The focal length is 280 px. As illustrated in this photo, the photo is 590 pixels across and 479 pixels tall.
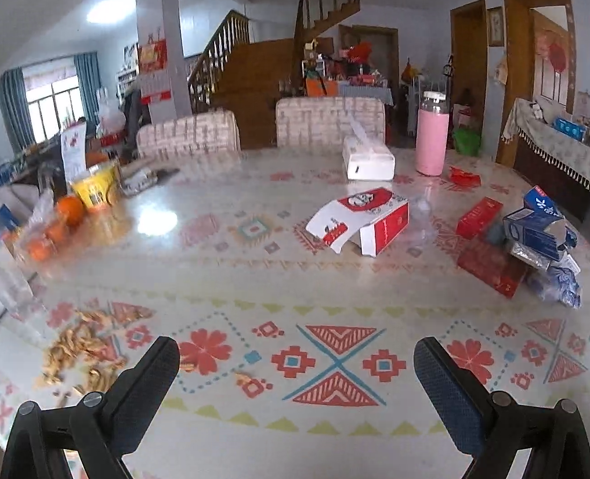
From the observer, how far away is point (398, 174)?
562 millimetres

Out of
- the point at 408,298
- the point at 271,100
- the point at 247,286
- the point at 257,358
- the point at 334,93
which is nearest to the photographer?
the point at 257,358

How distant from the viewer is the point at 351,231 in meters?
0.301

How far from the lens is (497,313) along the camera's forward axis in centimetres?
23.7

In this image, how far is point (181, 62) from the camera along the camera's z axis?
2.337m

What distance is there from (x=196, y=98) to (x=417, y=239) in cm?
359.2

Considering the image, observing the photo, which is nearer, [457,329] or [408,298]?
[457,329]

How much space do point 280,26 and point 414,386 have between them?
565.5 cm

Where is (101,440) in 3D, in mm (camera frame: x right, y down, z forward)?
(-48, 48, 41)

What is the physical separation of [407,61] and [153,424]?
5.314m

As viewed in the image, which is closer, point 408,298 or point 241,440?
point 241,440

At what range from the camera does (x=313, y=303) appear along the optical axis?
0.280m

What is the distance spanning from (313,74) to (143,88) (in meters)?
1.778

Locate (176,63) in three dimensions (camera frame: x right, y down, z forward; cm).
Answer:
(-122.4, -185.4, 226.7)

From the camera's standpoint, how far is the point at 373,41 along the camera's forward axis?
12.486 feet

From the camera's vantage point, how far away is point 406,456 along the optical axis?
141 mm

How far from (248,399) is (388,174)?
0.473 meters

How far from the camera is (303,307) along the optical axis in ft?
0.905

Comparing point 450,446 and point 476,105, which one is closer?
point 450,446

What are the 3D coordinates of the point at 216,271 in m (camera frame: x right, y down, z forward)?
(-0.098, 0.039, 0.334)

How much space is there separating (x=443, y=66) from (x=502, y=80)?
192.3 centimetres

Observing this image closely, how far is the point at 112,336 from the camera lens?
0.248 meters

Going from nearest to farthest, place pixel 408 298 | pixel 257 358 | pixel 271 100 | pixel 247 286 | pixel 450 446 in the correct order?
pixel 450 446 < pixel 257 358 < pixel 408 298 < pixel 247 286 < pixel 271 100
